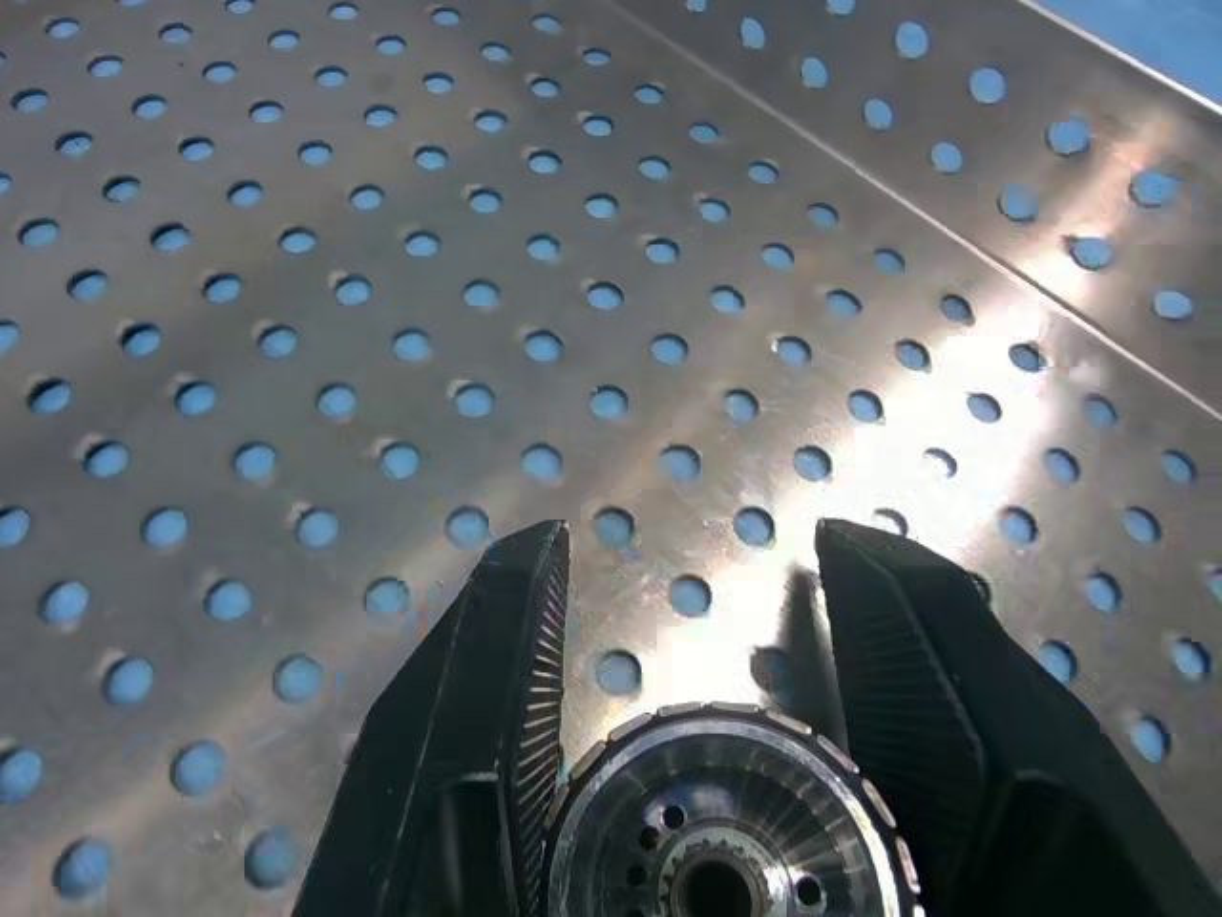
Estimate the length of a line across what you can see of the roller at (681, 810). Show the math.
Actual size ≈ 3.2 cm
Opposite edges: (560, 810), (886, 810)
Size in the image = 886 - 560 = 326 px
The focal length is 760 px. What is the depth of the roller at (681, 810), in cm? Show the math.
Distance from the camera = focal length · actual size / size in the image = 760 · 3.2 / 326 = 7.5 cm
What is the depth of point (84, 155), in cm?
14.4
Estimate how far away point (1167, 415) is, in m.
0.133
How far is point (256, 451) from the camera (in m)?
0.120
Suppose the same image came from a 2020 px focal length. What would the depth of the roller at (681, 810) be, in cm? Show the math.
Distance from the camera = focal length · actual size / size in the image = 2020 · 3.2 / 326 = 19.8 cm
